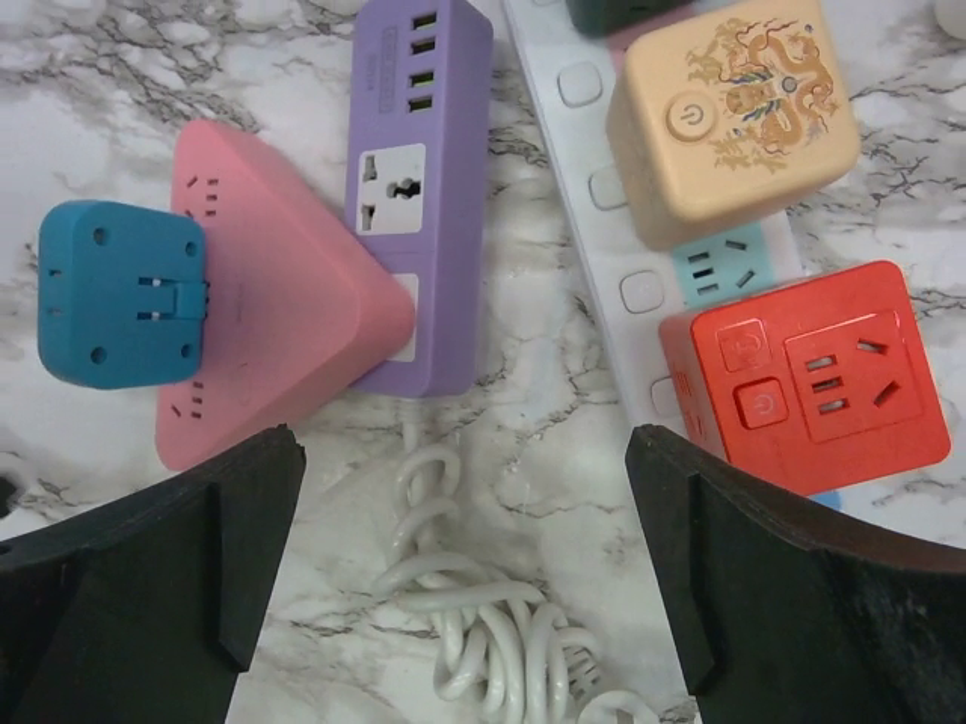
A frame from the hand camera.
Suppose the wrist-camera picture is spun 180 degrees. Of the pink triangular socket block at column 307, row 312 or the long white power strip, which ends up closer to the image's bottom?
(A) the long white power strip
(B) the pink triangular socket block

A

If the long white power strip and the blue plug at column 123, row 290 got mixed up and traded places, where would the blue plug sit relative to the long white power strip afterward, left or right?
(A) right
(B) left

A

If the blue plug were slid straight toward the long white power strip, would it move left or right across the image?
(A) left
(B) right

B

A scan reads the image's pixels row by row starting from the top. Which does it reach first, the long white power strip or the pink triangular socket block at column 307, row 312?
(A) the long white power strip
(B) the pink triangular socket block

A

